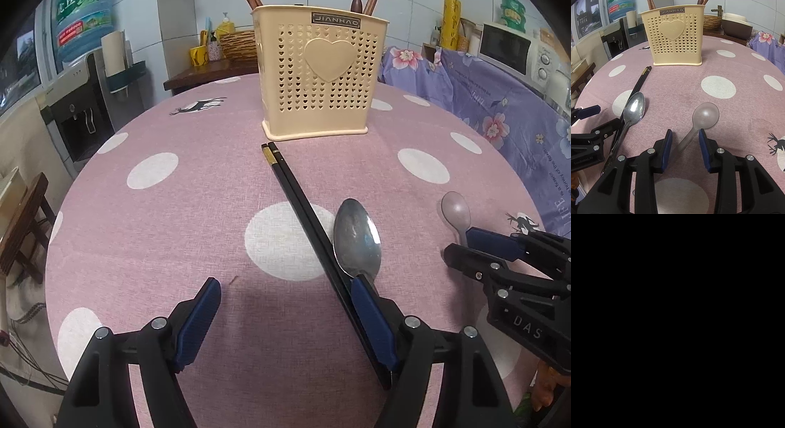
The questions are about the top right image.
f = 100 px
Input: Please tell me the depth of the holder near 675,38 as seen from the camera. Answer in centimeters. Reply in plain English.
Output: The z-distance from the camera to the holder near 675,38 is 18.9 centimeters.
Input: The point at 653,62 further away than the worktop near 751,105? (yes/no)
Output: yes
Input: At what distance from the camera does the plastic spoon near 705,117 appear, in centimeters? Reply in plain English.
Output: The plastic spoon near 705,117 has a depth from the camera of 13.4 centimeters.
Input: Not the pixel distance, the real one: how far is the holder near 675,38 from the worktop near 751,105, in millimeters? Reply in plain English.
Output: The 3D distance between the holder near 675,38 and the worktop near 751,105 comes to 209 millimeters.
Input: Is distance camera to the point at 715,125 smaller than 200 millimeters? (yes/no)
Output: yes
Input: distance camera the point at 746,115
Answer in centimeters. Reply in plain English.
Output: Relative to the camera, the point at 746,115 sits at a depth of 13.6 centimeters.
